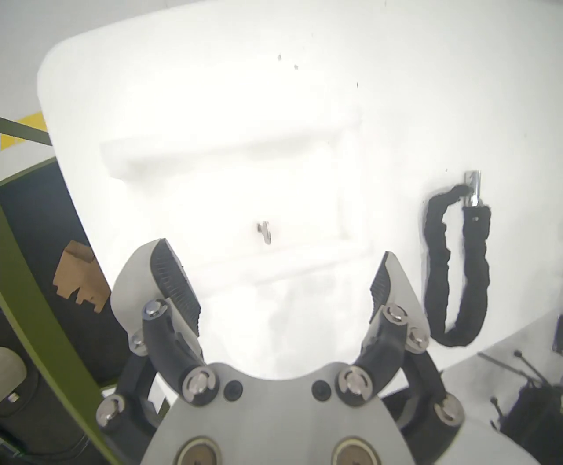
Is the spot at pixel [377, 57] nearer the camera than the spot at pixel [189, 362] is? Yes or no?
No
Is the spot at pixel [327, 249] nearer the camera than the spot at pixel [324, 293] is? Yes or no?
Yes
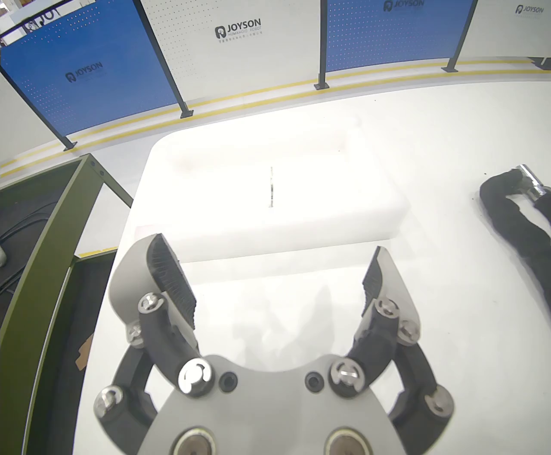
Is the spot at pixel [455, 272] nearer the camera than the spot at pixel [67, 344] is? Yes or no?
Yes
Is the spot at pixel [323, 35] nearer the camera than the spot at pixel [228, 88] is? Yes or no?
Yes
